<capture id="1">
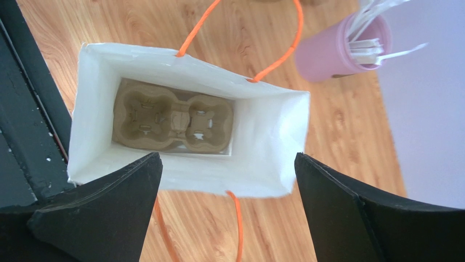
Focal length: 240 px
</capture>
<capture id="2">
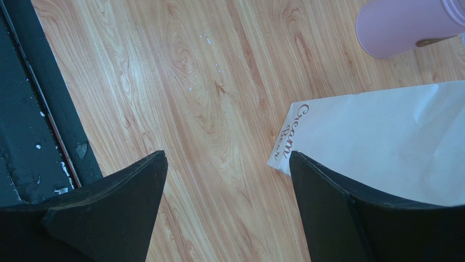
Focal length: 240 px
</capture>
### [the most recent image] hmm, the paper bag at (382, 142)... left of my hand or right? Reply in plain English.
Looks like right.

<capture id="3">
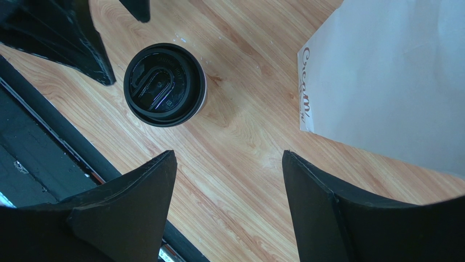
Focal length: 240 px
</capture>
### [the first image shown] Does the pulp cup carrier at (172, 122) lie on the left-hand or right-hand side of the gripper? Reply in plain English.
Left, that's it.

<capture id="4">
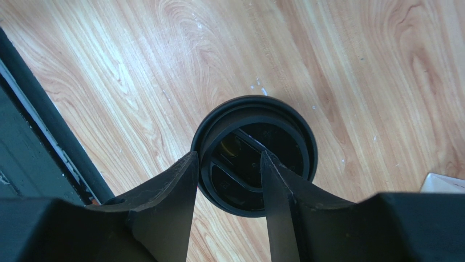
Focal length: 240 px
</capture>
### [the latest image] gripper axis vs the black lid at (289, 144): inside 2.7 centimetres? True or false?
False.

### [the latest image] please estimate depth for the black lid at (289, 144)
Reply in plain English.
Roughly 15.2 centimetres from the viewpoint.

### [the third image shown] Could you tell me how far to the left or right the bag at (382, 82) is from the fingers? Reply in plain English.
Just about 8.9 centimetres to the right.

